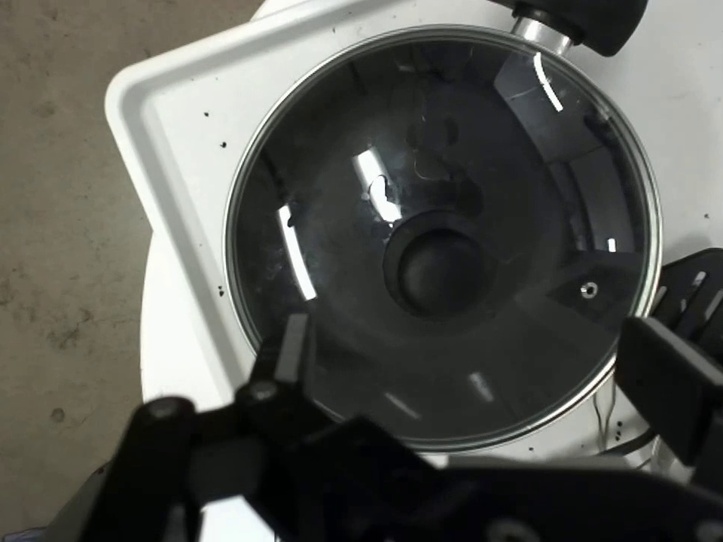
> The black slotted turner seen at column 706, row 301 and point column 54, row 349: which of them is farther from the lens?
point column 54, row 349
> Point column 484, row 467 or point column 37, row 320: which one is nearer the camera?
point column 484, row 467
> What distance is point column 297, row 58 from the camera at? [mm]
426 millimetres
> point column 135, row 336 or point column 203, row 371 nearer to camera
point column 203, row 371
> Would you say point column 138, row 219 lies more than 3200 millimetres from where the camera is?
no
